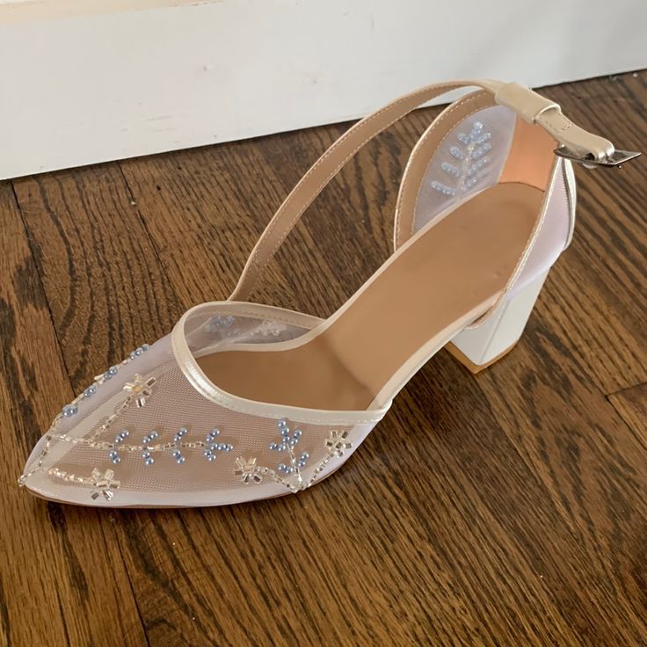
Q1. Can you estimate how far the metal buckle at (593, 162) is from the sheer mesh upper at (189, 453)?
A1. A string stretched from the sheer mesh upper at (189, 453) to the metal buckle at (593, 162) would measure 16.8 centimeters.

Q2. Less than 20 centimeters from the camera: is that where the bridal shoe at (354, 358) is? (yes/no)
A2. No

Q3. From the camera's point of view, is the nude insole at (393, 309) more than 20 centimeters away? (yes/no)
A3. Yes

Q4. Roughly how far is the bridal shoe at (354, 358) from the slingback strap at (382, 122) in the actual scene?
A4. The straight-line distance between the bridal shoe at (354, 358) and the slingback strap at (382, 122) is 9.0 centimeters.

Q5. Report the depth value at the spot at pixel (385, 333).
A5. The depth of the spot at pixel (385, 333) is 45.0 centimeters.

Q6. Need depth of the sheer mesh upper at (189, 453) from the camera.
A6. The sheer mesh upper at (189, 453) is at a depth of 40.8 centimeters.

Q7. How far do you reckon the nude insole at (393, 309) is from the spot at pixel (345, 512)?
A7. The spot at pixel (345, 512) lies at a distance from the nude insole at (393, 309) of about 8.2 centimeters.

